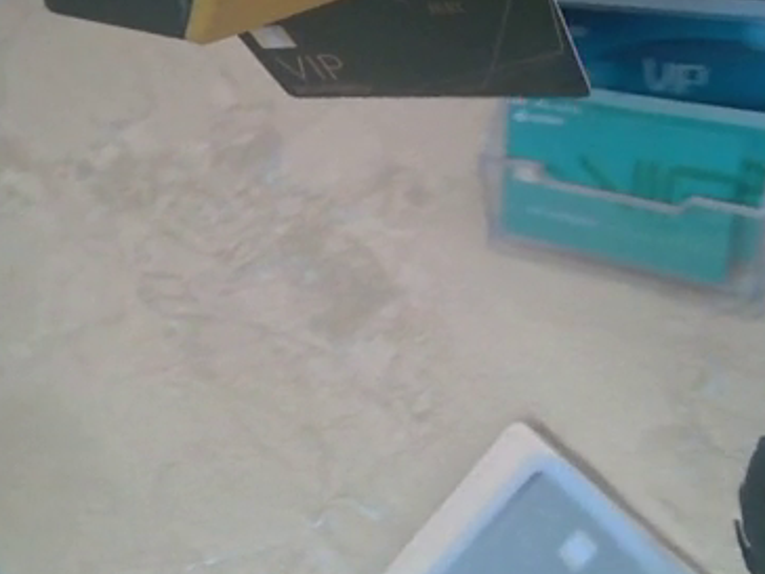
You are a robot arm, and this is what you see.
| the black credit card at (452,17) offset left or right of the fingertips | 0.024 m right |
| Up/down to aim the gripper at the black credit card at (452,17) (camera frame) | Up |
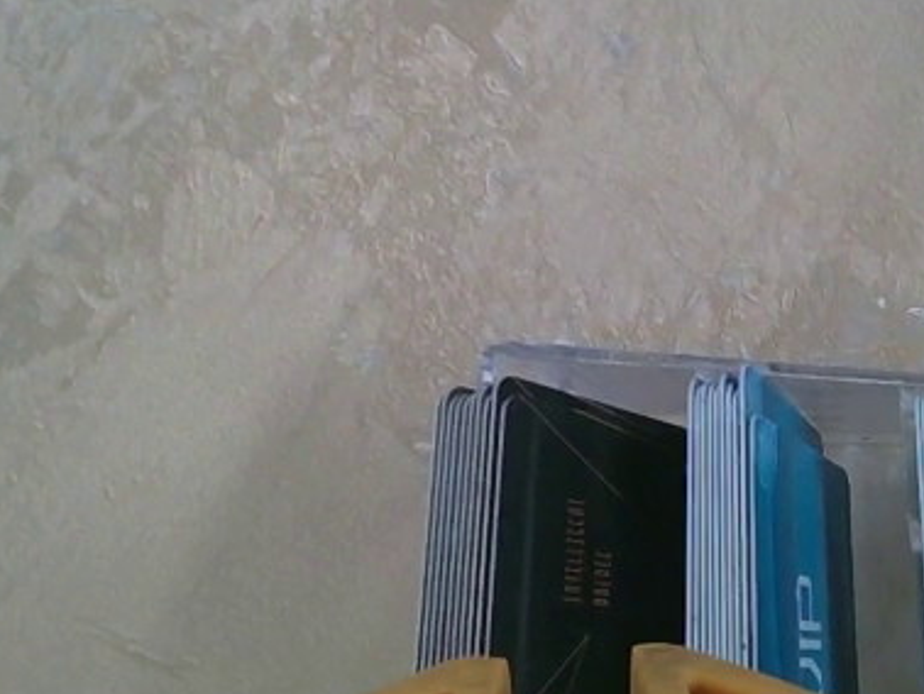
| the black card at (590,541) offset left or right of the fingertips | 0.004 m right |
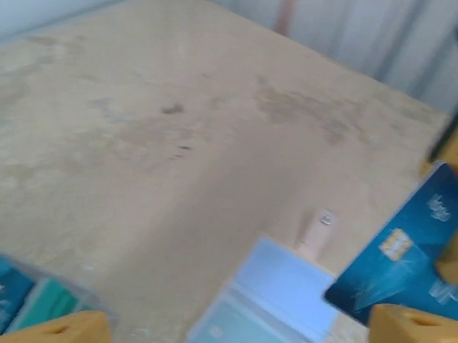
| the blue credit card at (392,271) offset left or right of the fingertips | 0.049 m right |
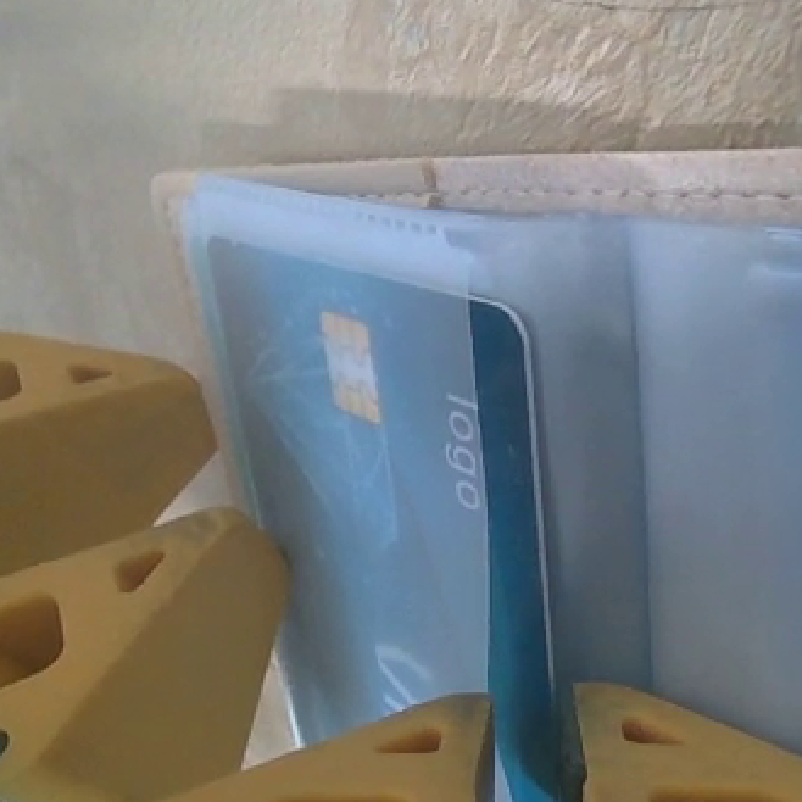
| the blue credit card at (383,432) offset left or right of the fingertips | 0.016 m left |
